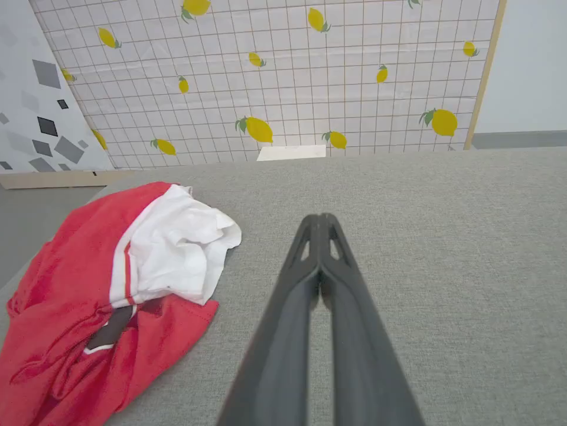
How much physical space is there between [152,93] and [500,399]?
3.416ft

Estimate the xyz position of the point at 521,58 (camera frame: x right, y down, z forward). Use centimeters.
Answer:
(79.1, -51.7, 85.1)

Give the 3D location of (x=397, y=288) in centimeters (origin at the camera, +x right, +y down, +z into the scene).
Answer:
(9.5, 6.3, 23.3)

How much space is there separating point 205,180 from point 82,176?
3.267 feet

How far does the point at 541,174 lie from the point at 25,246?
1338mm

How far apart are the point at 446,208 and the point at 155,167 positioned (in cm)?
103.6

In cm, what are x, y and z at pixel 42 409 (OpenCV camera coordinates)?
(-14.6, 11.9, 18.0)

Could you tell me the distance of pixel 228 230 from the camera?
0.949ft

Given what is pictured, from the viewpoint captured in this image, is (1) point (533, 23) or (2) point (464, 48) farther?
(1) point (533, 23)

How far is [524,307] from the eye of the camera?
20.3cm

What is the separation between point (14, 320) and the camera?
0.209 m

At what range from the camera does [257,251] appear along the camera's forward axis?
11.45 inches

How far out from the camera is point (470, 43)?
0.700 meters

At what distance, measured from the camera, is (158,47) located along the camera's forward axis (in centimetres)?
81.9

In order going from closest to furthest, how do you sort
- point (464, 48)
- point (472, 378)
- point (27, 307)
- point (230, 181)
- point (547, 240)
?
point (472, 378), point (27, 307), point (547, 240), point (230, 181), point (464, 48)

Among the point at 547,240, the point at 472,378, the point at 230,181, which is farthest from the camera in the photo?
the point at 230,181

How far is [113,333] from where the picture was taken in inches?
8.29

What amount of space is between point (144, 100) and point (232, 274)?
0.865m

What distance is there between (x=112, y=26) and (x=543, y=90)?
139.7 centimetres

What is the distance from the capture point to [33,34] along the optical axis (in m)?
0.827

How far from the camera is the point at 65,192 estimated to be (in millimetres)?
1194

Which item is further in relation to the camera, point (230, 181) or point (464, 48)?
point (464, 48)

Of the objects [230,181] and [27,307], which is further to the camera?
[230,181]
